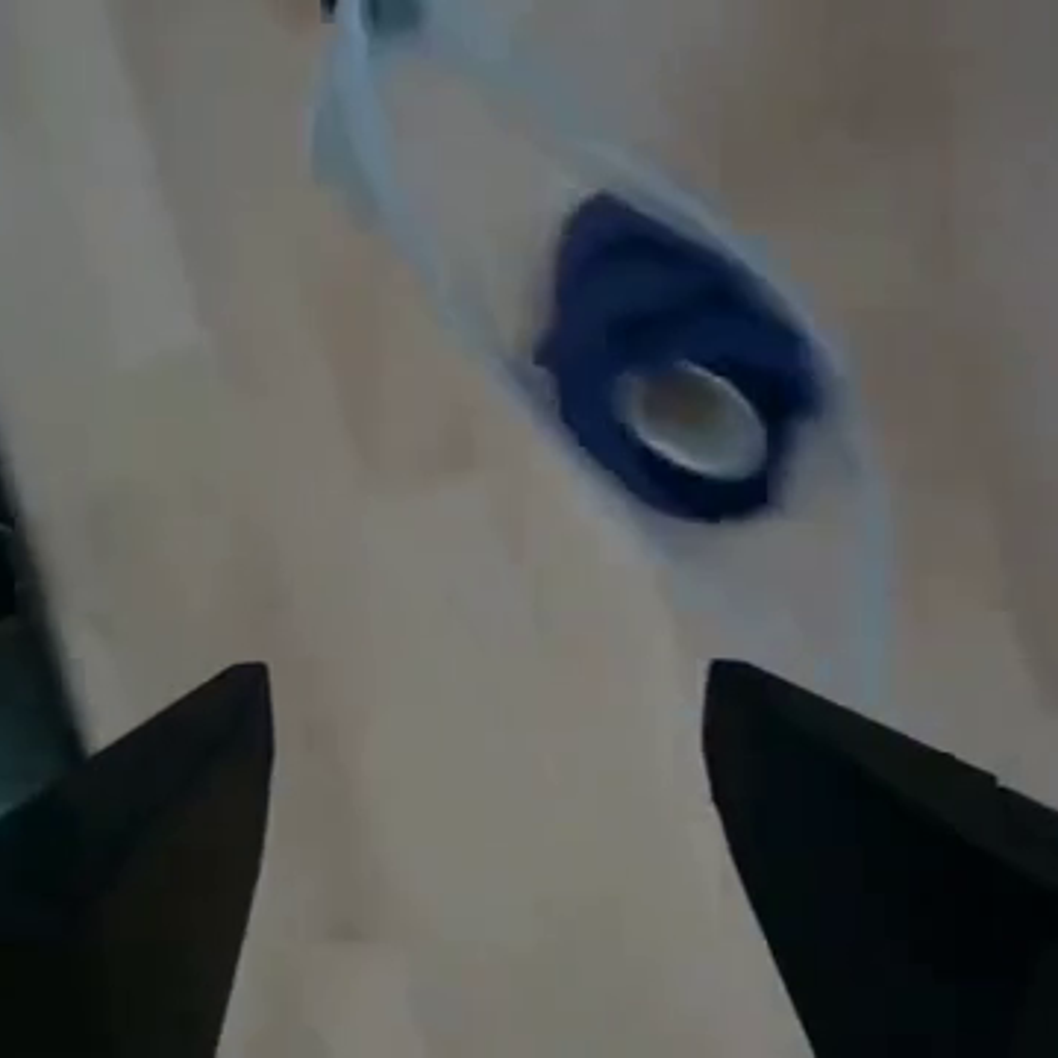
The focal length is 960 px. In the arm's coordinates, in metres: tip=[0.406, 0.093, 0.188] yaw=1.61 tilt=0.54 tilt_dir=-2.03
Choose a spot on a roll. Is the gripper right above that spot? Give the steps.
Roll: pixel (636, 298)
Going straight down, the gripper lands at: (744, 539)
Error right in the image ≈ 0.002 m
Error up in the image ≈ 0.051 m
Image right, in the arm's axes = (cos(yaw), sin(yaw)) = (cos(1.61), sin(1.61)) = (-0.039, 0.999)
Image up, in the arm's axes = (-sin(yaw), cos(yaw)) = (-0.999, -0.039)
Move = error right * image right + error up * image up = 0.002 * (-0.039, 0.999) + 0.051 * (-0.999, -0.039) = (-0.051, 0.000) m
Target = tip + move = (0.406, 0.093) + (-0.051, 0.000) = (0.355, 0.093) m
Distance to move = sqrt((-0.051)^2 + 0.000^2) = 0.051 m
Lined up (within 0.02 m)? 0.051 >= 0.02, so no
